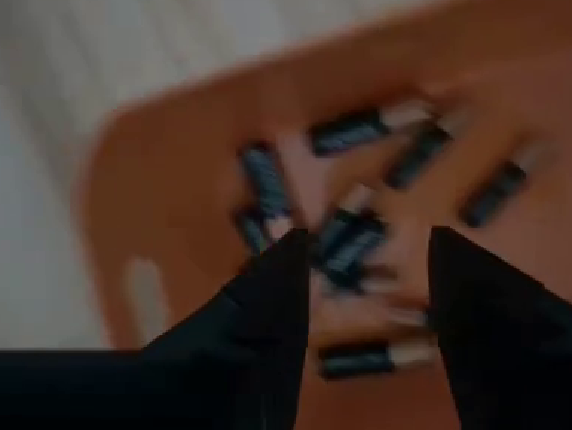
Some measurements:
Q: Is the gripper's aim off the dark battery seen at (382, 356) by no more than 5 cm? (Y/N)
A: N
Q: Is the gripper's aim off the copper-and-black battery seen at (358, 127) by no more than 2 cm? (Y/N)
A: Y
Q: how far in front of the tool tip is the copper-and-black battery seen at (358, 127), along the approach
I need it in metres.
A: approximately 0.081 m
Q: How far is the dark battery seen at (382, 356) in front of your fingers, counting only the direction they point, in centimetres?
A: approximately 6.2 cm
